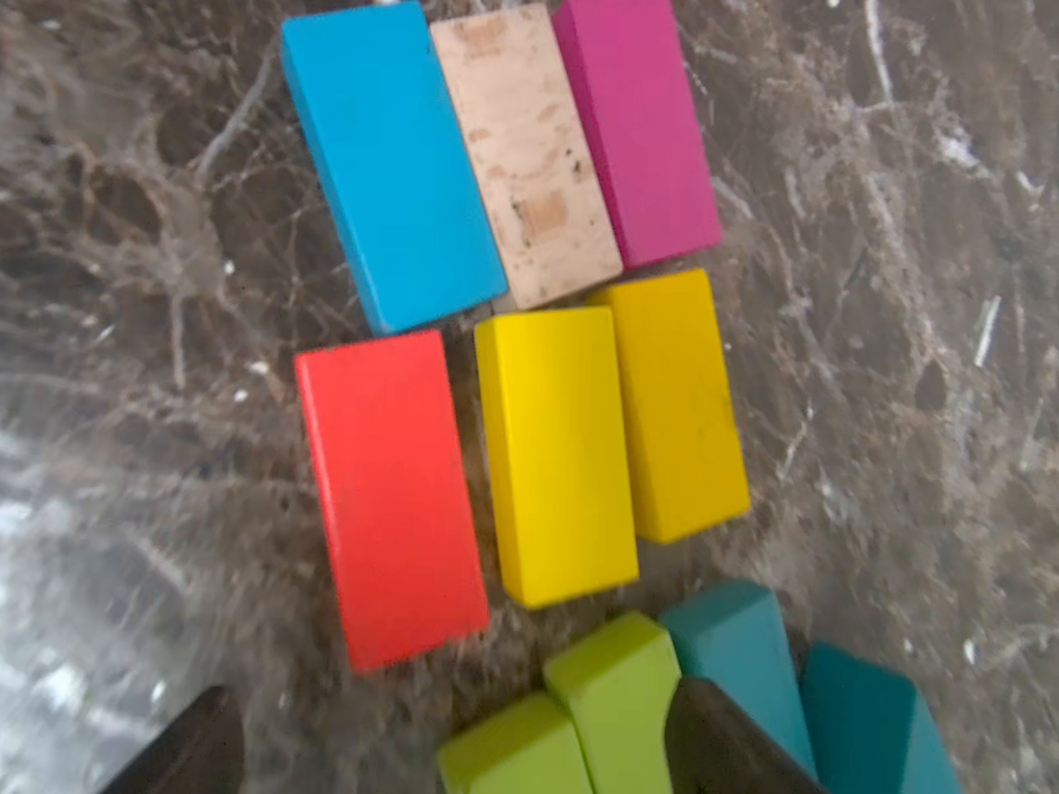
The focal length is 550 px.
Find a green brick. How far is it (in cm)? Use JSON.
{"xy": [616, 720], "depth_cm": 12.7}
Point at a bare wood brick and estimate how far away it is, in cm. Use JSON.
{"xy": [526, 159], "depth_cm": 12.3}
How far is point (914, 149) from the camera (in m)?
0.183
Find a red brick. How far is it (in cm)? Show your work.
Position in the image: (389, 498)
Edges: (366, 341), (422, 652)
Apparent span = √((422 − 366)² + (652 − 341)²) = 316 px
Physical span ≈ 6.0 cm
Distance from the camera = focal length × physical span / apparent span = 550 × 6.0 / 316 = 10.4 cm
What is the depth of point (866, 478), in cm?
17.4
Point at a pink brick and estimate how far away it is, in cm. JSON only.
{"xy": [636, 122], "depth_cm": 13.1}
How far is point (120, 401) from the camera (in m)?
0.109
